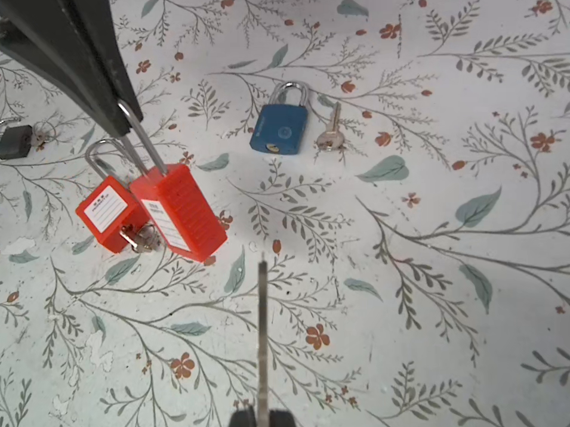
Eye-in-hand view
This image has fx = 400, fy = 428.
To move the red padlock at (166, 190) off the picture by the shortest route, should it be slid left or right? Left
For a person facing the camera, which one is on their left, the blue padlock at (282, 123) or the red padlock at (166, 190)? The blue padlock
